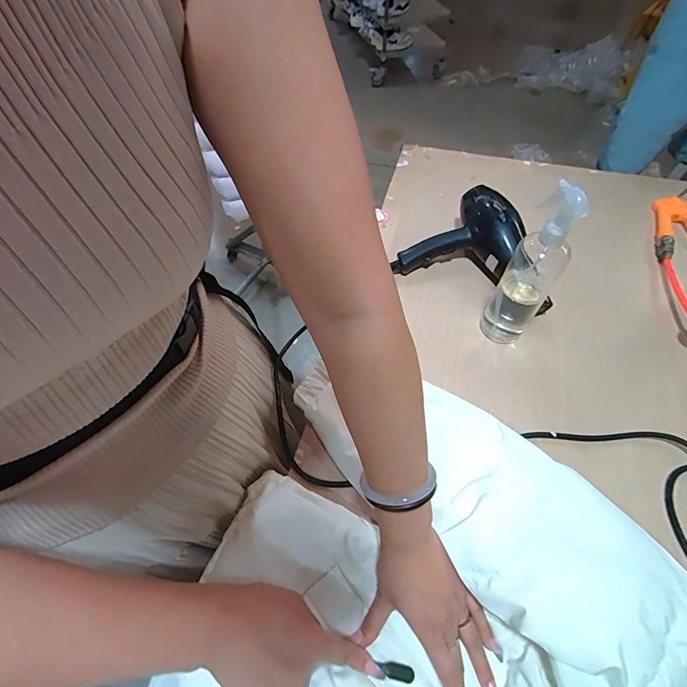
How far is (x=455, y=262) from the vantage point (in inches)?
26.71

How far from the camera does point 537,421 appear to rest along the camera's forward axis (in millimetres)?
506

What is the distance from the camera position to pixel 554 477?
1.341ft

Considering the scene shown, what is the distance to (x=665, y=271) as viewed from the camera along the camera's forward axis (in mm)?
650

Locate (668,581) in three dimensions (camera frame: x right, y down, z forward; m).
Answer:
(0.302, 0.221, 0.344)

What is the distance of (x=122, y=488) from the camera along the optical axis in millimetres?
304

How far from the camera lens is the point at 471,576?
0.359 m

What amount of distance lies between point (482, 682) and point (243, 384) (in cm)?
37.2

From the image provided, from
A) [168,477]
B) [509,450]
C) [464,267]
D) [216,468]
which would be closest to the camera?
[168,477]

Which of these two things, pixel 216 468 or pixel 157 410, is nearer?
pixel 157 410

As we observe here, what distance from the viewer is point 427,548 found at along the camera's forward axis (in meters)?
0.363

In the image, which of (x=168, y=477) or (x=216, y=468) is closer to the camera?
(x=168, y=477)

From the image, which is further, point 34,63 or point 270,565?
point 270,565

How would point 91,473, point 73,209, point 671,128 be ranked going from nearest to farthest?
point 73,209, point 91,473, point 671,128

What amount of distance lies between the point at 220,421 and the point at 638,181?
3.203 feet

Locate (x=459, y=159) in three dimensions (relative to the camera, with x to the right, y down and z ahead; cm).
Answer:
(27.2, -43.4, 87.3)

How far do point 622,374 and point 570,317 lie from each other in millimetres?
117

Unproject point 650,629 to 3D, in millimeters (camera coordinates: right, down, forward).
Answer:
(256, 239, 309)

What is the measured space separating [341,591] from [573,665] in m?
0.207

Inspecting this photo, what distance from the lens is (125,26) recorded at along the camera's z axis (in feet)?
0.486

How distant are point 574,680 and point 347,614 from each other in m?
0.200

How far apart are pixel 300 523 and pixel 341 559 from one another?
0.189 ft

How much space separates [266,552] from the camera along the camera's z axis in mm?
399
